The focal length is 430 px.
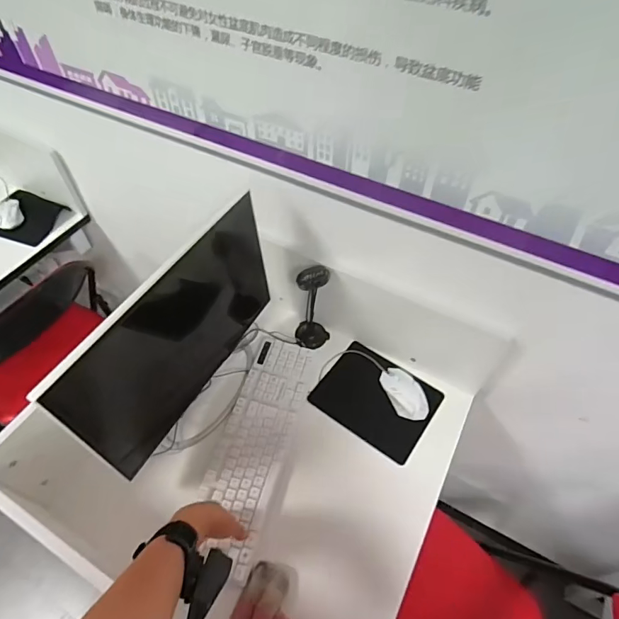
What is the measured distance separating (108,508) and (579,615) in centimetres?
133.2

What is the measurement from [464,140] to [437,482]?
582 millimetres

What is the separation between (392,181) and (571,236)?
24.4 cm

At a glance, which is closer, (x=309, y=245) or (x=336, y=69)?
(x=336, y=69)

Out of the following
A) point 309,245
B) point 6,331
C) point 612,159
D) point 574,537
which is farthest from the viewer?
point 574,537

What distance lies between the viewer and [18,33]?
29.39 inches

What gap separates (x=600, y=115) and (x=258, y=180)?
52.3 centimetres

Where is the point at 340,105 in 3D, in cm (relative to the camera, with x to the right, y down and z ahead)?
(4.0, -26.7, 56.4)

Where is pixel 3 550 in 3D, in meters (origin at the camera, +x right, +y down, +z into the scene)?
(-0.911, 0.717, 1.295)

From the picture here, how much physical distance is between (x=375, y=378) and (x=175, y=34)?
2.238 ft

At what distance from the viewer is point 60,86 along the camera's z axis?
0.816 meters

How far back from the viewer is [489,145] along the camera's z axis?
517 millimetres

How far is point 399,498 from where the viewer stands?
2.524 feet

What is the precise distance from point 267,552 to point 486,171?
658 millimetres

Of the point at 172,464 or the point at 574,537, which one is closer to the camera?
the point at 172,464

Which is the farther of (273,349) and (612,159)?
(273,349)

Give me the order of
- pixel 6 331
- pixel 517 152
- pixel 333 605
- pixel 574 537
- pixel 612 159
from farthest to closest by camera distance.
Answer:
pixel 574 537, pixel 6 331, pixel 333 605, pixel 517 152, pixel 612 159

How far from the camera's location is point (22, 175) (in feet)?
3.790

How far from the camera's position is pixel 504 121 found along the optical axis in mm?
491

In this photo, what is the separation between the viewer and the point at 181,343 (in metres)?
0.965

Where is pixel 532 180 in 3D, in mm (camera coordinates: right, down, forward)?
(270, -155, 520)

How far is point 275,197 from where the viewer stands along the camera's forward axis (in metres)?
0.789

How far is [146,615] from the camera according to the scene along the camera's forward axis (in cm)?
36.4
